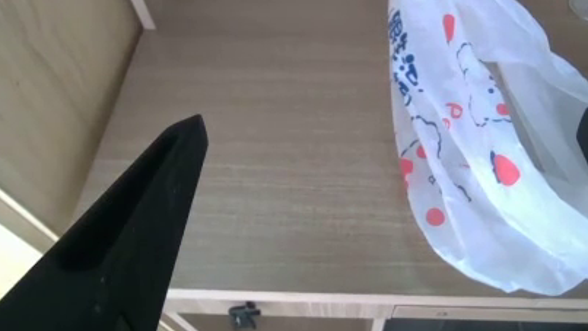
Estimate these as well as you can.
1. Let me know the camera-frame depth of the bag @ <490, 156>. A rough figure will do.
15 in
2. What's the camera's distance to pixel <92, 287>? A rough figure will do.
3 in
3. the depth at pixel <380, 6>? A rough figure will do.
25 in
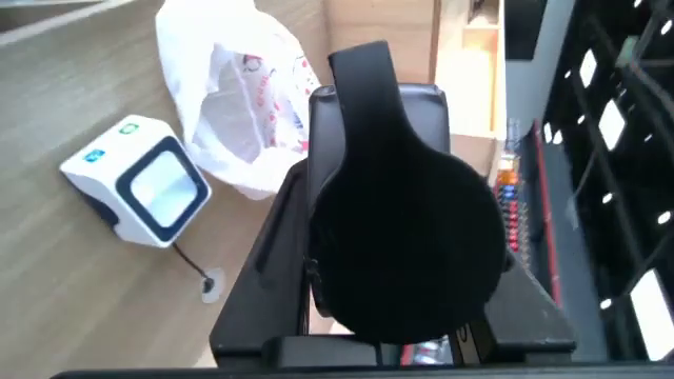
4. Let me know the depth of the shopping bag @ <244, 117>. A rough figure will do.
23 in
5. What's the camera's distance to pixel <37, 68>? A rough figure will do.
11 in
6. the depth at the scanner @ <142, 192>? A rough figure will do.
14 in
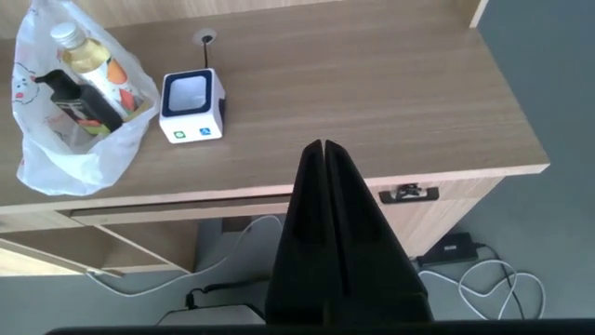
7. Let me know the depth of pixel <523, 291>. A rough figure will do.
40 in
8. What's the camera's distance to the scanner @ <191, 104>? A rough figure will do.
20 in
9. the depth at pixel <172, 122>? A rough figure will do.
20 in
